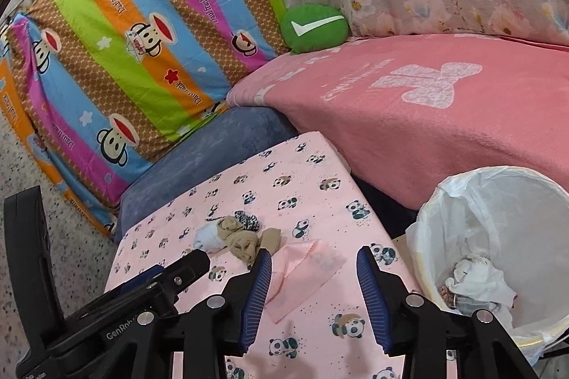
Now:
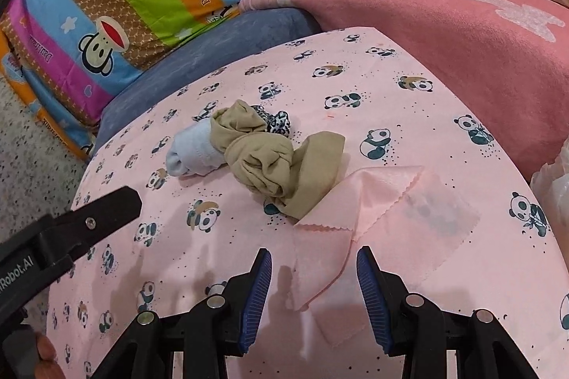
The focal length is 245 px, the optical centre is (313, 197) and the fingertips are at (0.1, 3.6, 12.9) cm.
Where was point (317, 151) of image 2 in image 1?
[267, 238]
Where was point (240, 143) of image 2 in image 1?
[232, 237]
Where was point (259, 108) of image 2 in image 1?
[242, 213]
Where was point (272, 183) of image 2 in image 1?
[246, 255]
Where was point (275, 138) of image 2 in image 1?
[247, 233]
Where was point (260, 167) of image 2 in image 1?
[240, 248]
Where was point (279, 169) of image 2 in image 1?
[249, 248]
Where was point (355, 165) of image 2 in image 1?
[288, 242]
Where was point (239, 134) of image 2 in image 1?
[231, 232]
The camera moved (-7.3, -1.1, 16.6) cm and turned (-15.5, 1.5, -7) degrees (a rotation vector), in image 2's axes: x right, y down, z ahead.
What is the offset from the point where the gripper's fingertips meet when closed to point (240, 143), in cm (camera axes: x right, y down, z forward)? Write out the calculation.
Same point in image 1: (232, 237)
Lens distortion: too large to triangulate
Depth by eye ≈ 14.9 cm
Right of the camera ≈ -4.7 cm
Down from the camera ≈ -3.4 cm
Offset = (right, down, depth) − fingertips = (-4.7, -3.4, 14.9) − (0.1, 3.6, 12.9) = (-4.8, -7.0, 2.0) cm
Between the fingers? no
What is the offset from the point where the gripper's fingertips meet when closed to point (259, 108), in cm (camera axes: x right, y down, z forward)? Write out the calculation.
Same point in image 1: (242, 213)
Lens distortion: too large to triangulate
Depth by eye ≈ 21.4 cm
Right of the camera ≈ -5.0 cm
Down from the camera ≈ -8.3 cm
Offset = (right, down, depth) − fingertips = (-5.0, -8.3, 21.4) − (0.1, 3.6, 12.9) = (-5.1, -11.9, 8.5) cm
Between the fingers? no
